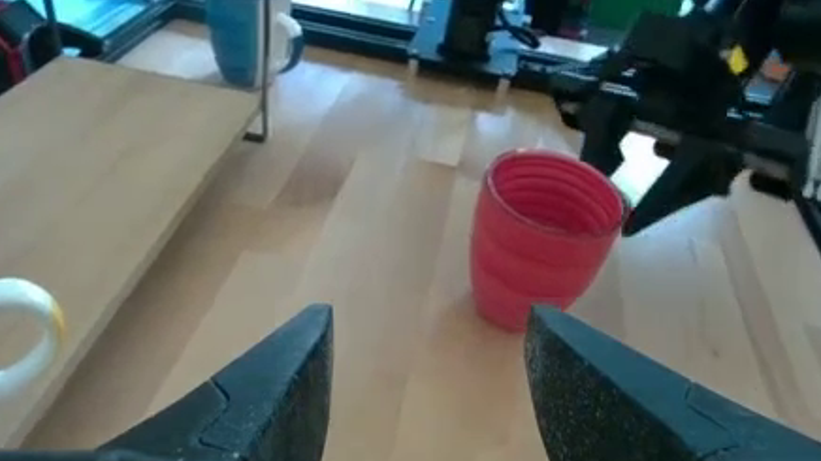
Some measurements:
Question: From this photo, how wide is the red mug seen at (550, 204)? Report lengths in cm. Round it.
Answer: About 8 cm, judging by the image.

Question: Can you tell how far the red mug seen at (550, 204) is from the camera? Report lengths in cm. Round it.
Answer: It's about 42 cm away.

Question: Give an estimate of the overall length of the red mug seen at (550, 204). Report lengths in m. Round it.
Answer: I'd say 0.12 m.

